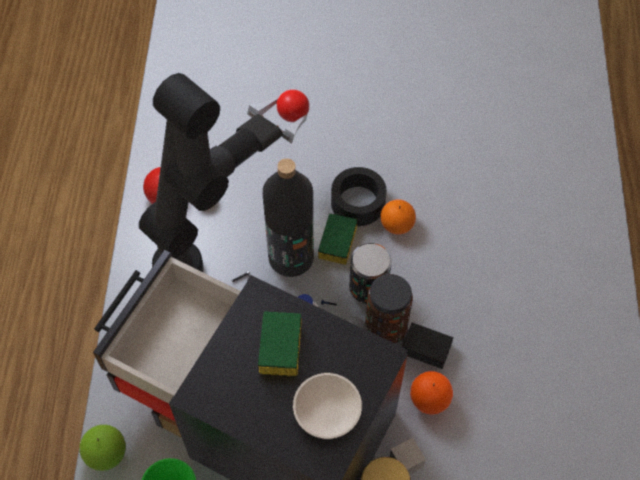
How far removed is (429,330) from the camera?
1.76 m

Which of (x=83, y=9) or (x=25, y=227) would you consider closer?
(x=25, y=227)

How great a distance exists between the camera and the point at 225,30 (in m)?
2.16

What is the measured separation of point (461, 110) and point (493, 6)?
308 mm

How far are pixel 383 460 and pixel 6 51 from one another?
6.515 feet

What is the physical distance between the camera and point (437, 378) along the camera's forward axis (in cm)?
167.8

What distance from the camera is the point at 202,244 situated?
188.6cm

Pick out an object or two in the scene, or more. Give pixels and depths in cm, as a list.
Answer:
- bowl [327,405]: 143.8 cm
- block [409,455]: 163.4 cm

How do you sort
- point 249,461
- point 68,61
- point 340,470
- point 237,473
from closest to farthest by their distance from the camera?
point 340,470
point 249,461
point 237,473
point 68,61

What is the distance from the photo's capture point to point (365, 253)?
5.744ft

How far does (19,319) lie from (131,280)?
1.04 meters

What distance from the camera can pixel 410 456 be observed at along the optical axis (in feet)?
5.36

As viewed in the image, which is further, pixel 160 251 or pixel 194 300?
pixel 160 251

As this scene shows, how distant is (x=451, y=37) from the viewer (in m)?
2.15

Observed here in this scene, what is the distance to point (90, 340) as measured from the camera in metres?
2.48

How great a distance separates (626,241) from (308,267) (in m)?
0.62

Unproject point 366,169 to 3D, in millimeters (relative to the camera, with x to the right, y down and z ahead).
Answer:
(92, -139, 1916)

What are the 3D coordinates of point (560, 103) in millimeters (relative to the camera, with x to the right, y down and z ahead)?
(510, -289, 2058)
